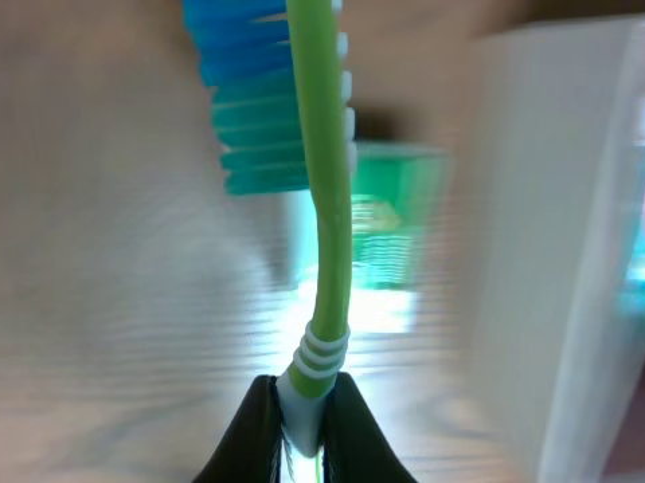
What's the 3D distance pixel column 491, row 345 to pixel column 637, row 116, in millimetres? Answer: My estimate is 144 millimetres.
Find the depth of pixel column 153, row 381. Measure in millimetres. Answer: Estimated at 235 millimetres.
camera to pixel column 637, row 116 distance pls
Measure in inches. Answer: The depth is 9.0 inches.
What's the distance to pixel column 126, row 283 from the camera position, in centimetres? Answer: Roughly 21.0 centimetres from the viewpoint.
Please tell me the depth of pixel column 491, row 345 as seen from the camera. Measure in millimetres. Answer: 270 millimetres.
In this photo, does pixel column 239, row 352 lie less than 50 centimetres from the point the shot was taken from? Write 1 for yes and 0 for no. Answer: 1
